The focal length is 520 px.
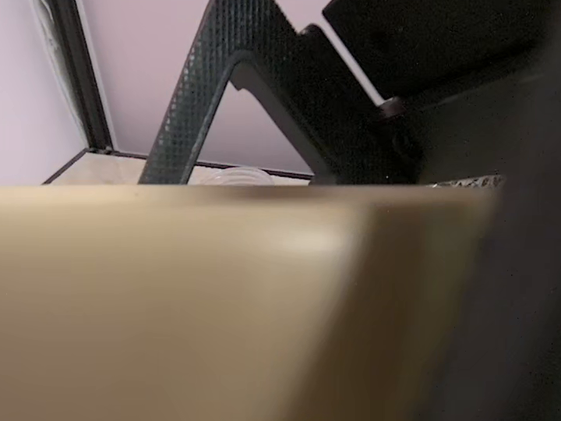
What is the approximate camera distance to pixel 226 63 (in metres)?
0.107

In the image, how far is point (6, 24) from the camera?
728 millimetres

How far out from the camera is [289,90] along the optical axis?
11.5 cm

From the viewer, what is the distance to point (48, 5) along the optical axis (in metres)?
0.782

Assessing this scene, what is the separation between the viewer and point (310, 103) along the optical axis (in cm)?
11.8

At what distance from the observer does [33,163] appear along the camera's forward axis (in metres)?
0.787

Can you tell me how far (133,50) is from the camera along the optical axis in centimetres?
80.0

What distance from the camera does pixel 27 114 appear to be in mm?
773

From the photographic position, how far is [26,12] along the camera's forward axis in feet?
2.491
